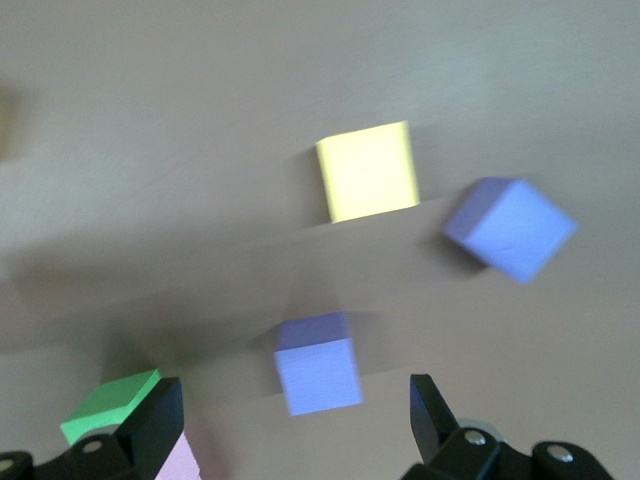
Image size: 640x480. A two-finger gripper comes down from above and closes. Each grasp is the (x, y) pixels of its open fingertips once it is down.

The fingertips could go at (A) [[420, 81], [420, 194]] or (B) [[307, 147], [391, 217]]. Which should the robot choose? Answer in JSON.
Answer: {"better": "B", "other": "slips"}

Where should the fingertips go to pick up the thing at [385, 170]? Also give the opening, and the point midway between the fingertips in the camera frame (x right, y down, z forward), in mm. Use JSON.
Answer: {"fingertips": [[312, 182], [413, 162]], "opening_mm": 83, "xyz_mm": [33, -56, 313]}

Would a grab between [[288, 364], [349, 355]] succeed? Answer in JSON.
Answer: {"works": false, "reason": "too_narrow"}

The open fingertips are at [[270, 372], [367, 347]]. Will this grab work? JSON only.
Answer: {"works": true}

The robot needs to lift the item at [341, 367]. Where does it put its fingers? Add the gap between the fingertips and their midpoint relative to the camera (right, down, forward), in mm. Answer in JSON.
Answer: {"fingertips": [[274, 368], [363, 350]], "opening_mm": 82, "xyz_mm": [-3, 106, 348]}

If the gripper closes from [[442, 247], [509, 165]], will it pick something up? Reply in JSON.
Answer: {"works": true}

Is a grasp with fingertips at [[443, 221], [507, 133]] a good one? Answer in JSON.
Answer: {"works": false, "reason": "slips"}

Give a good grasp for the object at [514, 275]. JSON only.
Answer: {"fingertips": [[470, 268], [539, 190]]}

